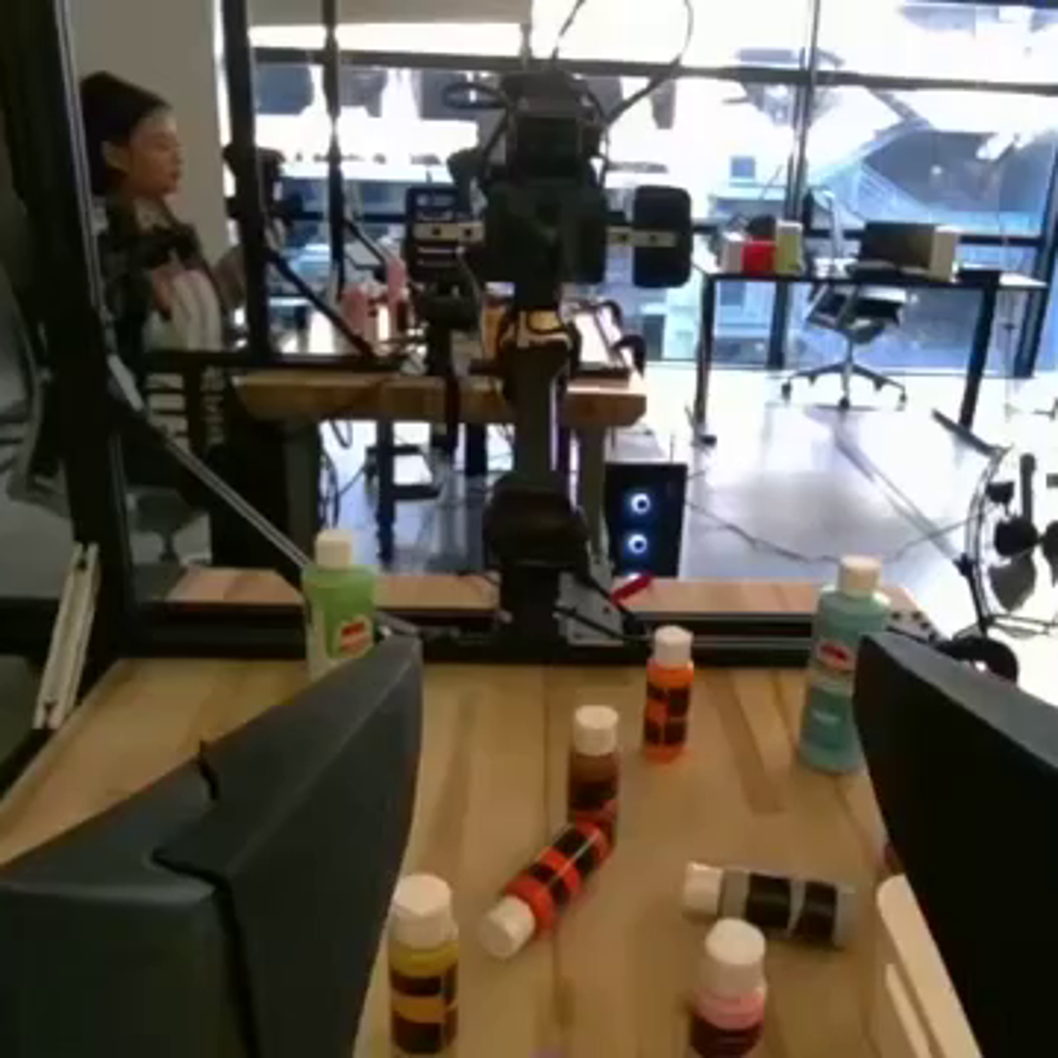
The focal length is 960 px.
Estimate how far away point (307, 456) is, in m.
1.851
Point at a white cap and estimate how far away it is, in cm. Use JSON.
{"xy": [421, 930], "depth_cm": 43.9}
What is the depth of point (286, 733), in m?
0.079
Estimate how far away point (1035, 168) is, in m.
4.513
